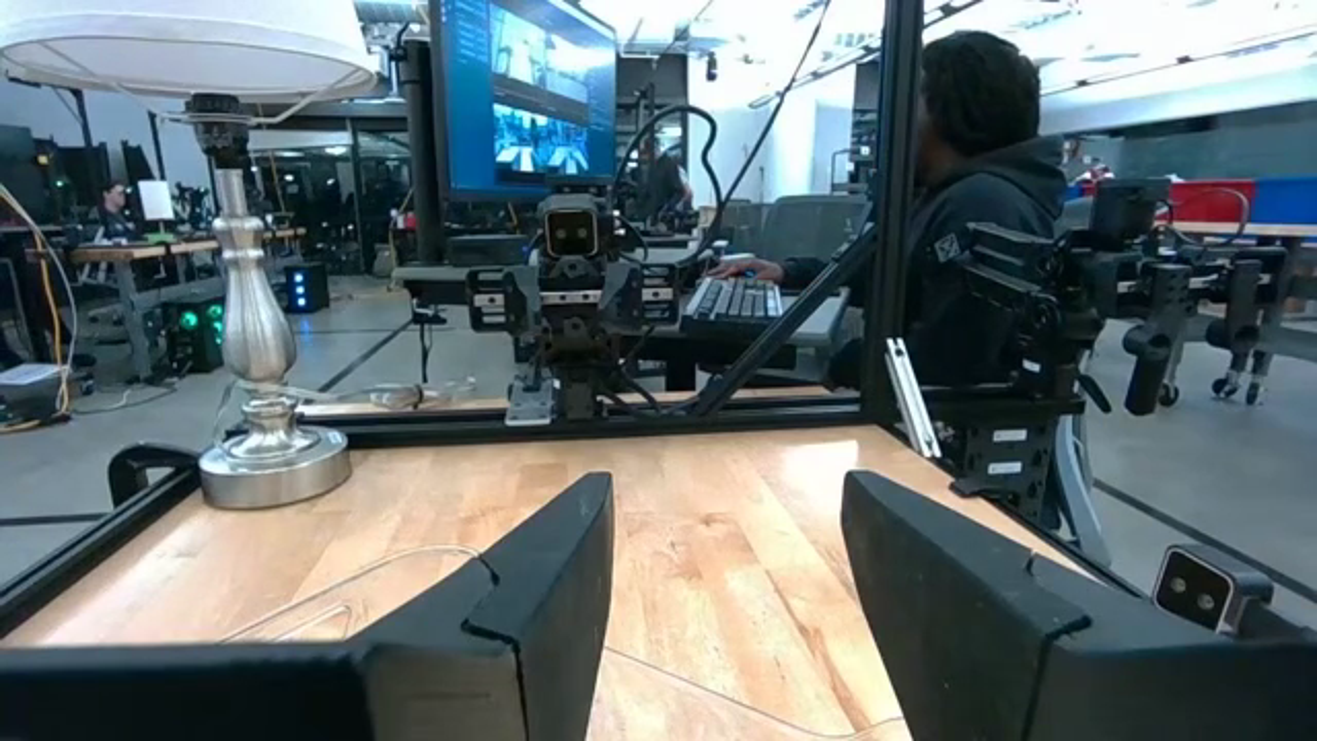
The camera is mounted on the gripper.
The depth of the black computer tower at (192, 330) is 424.5 centimeters.
